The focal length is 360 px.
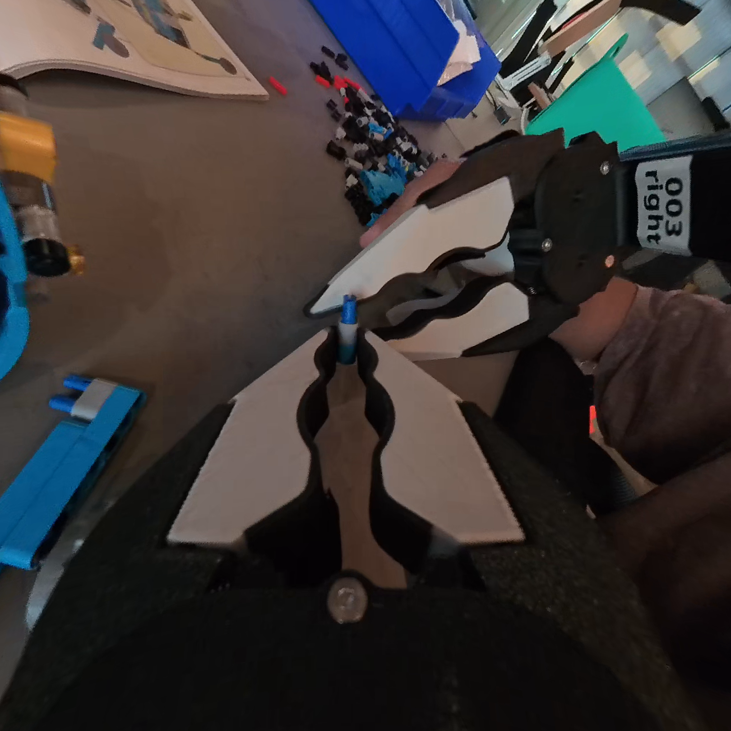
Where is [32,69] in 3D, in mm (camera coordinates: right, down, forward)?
(-144, -128, 150)

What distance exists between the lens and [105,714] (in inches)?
1.59

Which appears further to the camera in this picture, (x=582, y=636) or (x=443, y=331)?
(x=443, y=331)

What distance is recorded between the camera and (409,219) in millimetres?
147

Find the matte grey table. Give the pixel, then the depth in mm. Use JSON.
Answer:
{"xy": [182, 232], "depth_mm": 177}

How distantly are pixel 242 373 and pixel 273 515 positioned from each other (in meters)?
0.11

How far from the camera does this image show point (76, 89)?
171 millimetres

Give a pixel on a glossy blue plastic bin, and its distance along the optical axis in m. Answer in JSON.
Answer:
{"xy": [378, 20], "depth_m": 0.403}

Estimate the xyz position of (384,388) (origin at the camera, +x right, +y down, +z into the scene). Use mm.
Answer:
(5, 6, 101)

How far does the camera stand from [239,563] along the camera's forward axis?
0.06 meters

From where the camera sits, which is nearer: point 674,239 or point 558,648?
point 558,648

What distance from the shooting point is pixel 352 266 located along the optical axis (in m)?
0.15

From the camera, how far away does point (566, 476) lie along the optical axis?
292 mm

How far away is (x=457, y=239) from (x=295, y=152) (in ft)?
0.61

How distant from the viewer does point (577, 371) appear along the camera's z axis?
422mm

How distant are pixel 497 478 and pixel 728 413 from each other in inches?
14.64

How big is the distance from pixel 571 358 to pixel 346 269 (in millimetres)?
368

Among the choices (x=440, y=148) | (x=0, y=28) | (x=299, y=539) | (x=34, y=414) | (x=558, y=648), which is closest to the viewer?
(x=558, y=648)

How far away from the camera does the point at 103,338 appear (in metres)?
0.13
